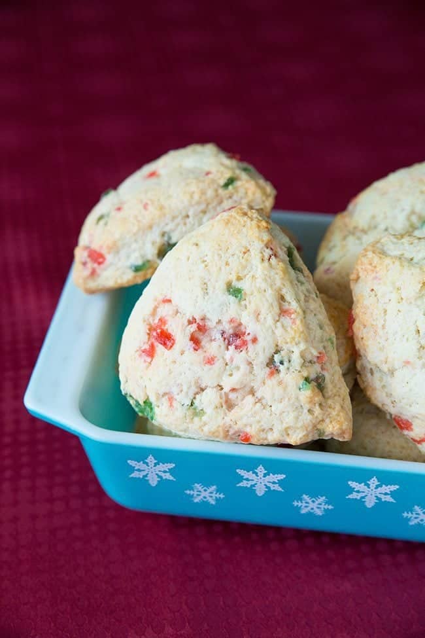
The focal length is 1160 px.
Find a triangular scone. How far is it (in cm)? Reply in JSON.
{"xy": [235, 340], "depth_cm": 43.8}
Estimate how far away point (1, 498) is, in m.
0.530
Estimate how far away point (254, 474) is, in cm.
45.5
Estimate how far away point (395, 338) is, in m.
0.440
